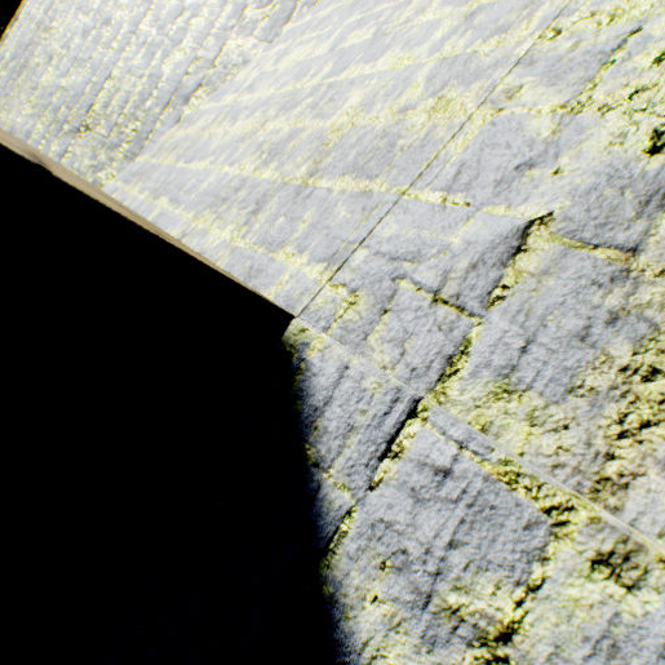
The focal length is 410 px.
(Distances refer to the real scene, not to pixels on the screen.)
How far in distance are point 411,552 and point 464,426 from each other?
293 mm

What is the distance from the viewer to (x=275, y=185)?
204 cm

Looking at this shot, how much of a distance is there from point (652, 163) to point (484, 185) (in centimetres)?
39

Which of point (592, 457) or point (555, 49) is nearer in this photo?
point (592, 457)

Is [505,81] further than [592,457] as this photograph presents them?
Yes

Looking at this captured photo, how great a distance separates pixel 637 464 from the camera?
69 cm

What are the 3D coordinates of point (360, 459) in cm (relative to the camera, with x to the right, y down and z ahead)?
(7, 31, 100)

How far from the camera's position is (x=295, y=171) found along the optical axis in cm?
201

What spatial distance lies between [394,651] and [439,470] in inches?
14.8

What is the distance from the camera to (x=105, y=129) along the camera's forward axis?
5624 mm

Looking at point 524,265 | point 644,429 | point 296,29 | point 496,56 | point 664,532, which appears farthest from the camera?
point 296,29

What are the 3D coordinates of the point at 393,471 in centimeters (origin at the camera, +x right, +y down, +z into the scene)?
(14, 33, 94)

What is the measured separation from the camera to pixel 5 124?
734 cm

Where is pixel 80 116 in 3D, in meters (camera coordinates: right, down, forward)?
(-3.36, -2.88, 6.07)

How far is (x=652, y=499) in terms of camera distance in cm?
66

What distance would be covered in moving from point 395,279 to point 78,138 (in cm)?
640

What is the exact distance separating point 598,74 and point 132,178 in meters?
4.38

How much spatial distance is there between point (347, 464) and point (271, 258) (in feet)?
2.93

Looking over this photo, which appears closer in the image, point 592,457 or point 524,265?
point 592,457

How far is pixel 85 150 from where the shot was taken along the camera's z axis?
572 cm

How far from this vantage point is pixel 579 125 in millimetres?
1057

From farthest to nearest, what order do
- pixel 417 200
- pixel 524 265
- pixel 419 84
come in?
pixel 419 84 > pixel 417 200 > pixel 524 265

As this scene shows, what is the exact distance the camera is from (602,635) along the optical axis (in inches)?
24.7
